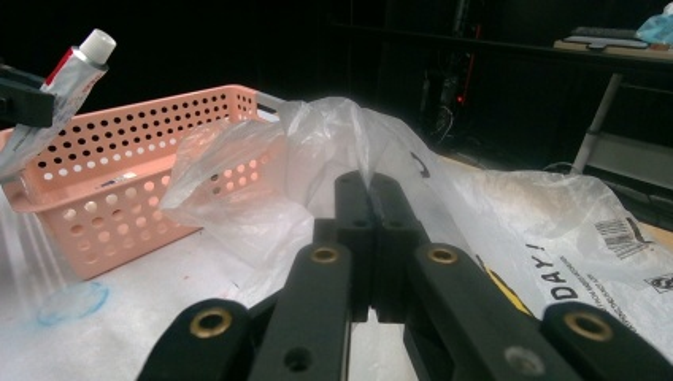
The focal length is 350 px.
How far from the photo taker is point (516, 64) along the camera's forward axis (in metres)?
1.633

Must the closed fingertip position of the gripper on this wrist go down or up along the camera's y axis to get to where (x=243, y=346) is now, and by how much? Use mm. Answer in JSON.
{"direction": "down", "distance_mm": 19}

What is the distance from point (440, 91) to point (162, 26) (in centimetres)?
141.6

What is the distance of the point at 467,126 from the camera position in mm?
1970

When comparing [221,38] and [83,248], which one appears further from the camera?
[221,38]

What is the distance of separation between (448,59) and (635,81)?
0.848 meters

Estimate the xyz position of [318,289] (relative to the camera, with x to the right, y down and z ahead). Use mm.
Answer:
(-3, 18, 63)

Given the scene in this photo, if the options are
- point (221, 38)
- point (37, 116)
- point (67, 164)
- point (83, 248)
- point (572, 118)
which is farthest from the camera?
point (572, 118)

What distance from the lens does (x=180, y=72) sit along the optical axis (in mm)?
1122

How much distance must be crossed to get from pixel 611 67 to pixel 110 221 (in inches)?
41.88

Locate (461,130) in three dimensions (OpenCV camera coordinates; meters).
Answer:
(0.723, -0.343, 1.989)

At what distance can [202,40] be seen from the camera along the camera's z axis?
1.150 metres

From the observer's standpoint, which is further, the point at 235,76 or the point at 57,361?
the point at 235,76

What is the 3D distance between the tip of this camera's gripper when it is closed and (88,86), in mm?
224

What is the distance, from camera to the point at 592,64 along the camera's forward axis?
849 mm

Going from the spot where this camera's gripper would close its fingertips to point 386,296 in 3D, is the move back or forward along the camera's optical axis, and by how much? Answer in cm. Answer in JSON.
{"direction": "back", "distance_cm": 2.9}

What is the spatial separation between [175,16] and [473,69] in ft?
4.887

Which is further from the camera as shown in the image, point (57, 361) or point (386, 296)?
point (57, 361)

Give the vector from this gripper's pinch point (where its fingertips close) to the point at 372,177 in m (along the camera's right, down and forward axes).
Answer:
(0.003, -0.011, 0.002)

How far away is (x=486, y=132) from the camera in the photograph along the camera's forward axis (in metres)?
1.878

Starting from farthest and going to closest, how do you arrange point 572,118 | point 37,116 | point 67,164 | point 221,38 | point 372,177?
point 572,118, point 221,38, point 67,164, point 37,116, point 372,177

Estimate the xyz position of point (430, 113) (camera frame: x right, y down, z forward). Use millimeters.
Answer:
(540, -436, 1959)

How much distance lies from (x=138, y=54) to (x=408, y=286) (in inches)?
46.18

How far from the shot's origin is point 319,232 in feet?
0.291

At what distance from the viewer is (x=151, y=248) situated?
12.78 inches

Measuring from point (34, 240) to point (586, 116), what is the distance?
1.723 metres

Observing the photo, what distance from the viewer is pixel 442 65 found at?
6.182 ft
